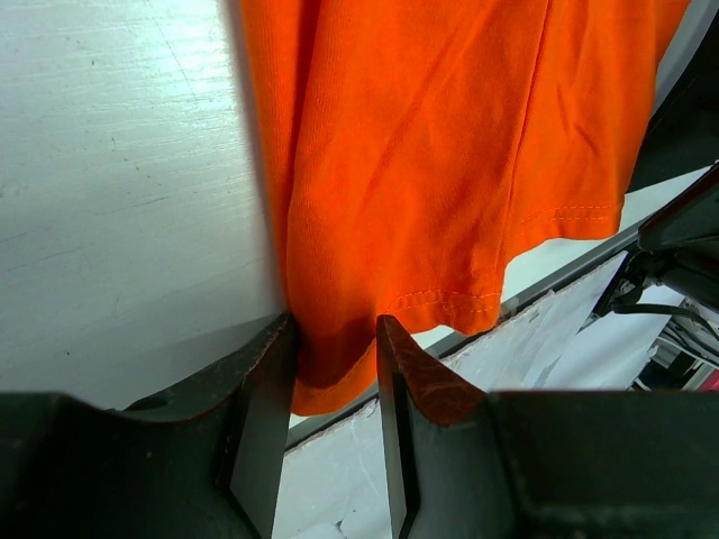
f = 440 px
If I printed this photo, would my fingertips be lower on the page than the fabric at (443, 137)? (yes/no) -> Yes.
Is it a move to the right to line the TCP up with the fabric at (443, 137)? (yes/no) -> yes
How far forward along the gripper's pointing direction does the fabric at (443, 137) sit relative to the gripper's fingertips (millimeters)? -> Still 37 mm.
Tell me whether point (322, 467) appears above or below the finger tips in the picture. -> In the picture, point (322, 467) is below the finger tips.
